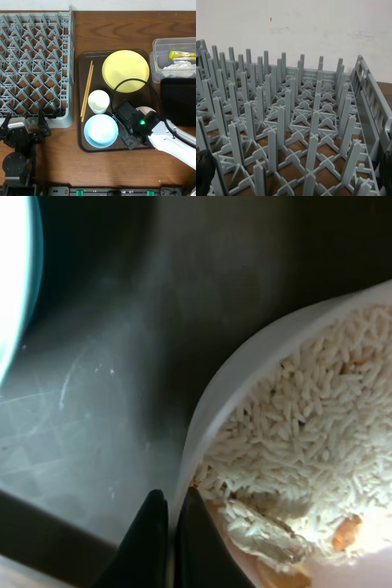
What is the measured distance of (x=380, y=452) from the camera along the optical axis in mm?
119

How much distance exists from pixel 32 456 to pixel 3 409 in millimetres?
19

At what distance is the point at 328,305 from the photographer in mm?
109

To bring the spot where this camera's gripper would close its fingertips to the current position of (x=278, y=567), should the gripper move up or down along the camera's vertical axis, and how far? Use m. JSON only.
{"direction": "down", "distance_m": 0.024}

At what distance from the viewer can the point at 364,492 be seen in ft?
0.399

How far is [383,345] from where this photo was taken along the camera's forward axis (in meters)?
0.110

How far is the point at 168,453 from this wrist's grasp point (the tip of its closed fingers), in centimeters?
3.2

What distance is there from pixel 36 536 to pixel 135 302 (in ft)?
0.306

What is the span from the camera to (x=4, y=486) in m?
0.120

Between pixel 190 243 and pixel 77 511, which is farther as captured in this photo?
pixel 77 511

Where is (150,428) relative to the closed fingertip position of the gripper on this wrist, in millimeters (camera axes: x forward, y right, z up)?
(25, -8, 22)

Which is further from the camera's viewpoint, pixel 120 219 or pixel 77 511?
pixel 77 511

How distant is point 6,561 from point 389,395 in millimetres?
148

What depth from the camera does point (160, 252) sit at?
4.08 inches

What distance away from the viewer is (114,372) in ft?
0.370

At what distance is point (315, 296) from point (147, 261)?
53 millimetres

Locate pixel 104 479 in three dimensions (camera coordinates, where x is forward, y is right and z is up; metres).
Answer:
(0.124, -0.033, -0.031)

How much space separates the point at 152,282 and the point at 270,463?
0.067 meters

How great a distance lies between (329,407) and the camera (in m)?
0.113

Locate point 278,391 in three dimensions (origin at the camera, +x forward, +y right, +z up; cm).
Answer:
(10.9, 2.5, 0.0)

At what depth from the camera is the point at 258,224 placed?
0.344 ft

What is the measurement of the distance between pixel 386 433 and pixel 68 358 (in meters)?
0.104

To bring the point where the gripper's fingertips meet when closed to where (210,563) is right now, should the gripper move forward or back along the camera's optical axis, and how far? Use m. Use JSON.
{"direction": "back", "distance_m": 0.037}

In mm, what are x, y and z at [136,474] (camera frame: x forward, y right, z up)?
(125, -21, -29)
